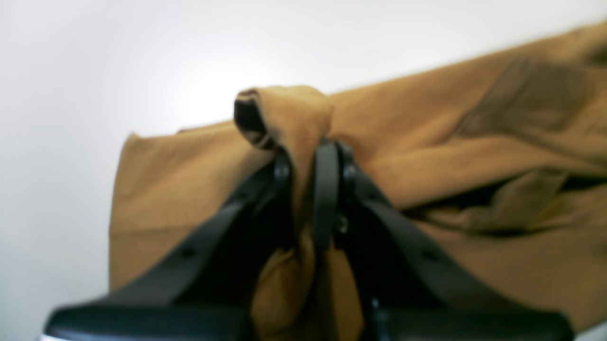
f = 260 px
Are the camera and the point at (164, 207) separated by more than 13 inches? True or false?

false

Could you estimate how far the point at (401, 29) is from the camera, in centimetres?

14.9

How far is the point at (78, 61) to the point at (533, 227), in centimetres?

31.4

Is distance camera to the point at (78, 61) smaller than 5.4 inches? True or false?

false

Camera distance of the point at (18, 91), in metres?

0.198

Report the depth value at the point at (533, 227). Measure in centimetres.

13.0

